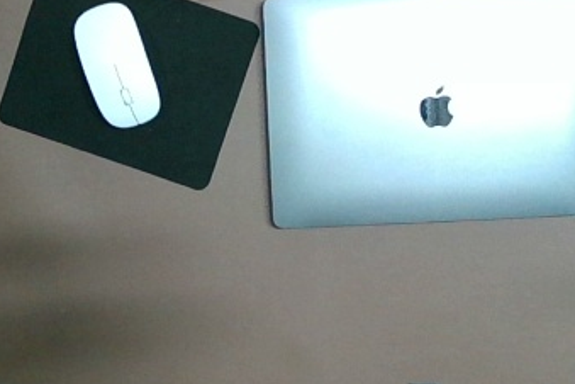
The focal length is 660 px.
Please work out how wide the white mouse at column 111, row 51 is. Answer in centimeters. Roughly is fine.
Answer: 6 centimeters
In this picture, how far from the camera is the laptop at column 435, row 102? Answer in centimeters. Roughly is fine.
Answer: 60 centimeters
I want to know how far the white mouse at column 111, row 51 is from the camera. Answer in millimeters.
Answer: 585 millimeters
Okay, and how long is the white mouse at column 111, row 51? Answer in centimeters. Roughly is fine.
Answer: 11 centimeters
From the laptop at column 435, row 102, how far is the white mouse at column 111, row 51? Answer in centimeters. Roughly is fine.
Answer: 29 centimeters
